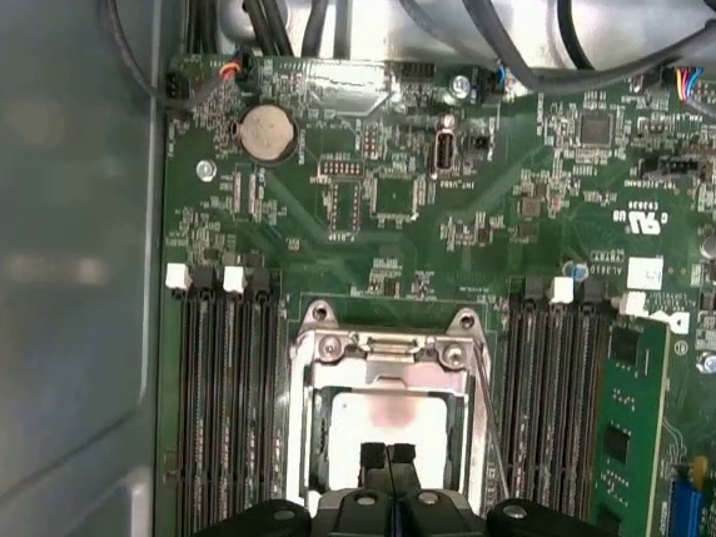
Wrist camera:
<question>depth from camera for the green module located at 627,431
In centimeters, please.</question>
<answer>Roughly 16.6cm.</answer>
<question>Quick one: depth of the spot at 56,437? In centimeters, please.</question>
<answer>Roughly 13.7cm.</answer>
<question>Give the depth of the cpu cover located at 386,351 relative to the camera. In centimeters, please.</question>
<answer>Roughly 18.4cm.</answer>
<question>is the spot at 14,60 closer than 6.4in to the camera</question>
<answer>Yes.</answer>
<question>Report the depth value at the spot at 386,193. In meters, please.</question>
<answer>Roughly 0.189m.</answer>
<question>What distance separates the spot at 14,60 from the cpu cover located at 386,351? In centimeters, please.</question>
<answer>Roughly 13.8cm.</answer>
